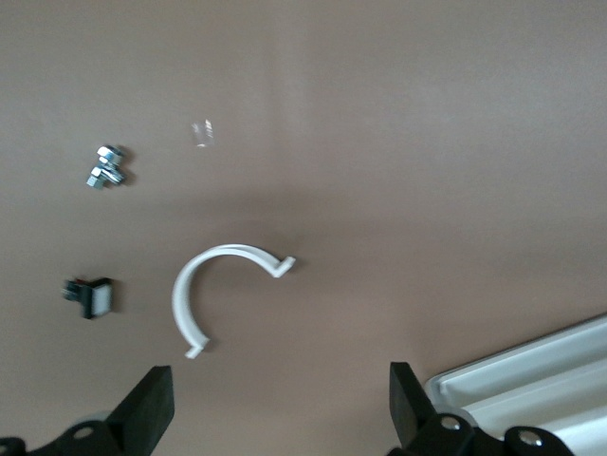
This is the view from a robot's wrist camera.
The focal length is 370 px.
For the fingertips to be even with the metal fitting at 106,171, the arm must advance 30.7 centimetres.
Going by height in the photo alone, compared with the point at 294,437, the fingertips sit higher.
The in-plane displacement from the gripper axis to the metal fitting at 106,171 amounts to 24.2 centimetres left and 11.2 centimetres up.
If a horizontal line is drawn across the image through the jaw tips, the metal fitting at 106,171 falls above it.
